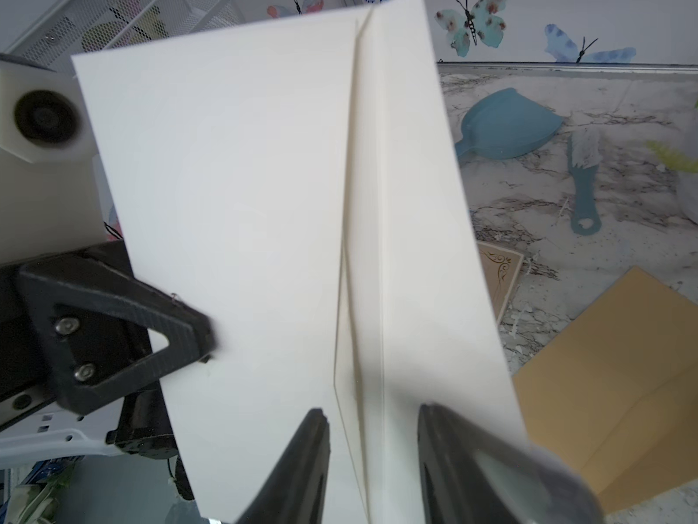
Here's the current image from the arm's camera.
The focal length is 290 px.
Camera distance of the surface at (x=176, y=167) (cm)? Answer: About 9.9 centimeters.
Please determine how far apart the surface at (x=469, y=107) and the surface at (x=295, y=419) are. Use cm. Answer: About 59.1 centimeters.
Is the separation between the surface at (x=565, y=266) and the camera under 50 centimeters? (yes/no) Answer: Yes.
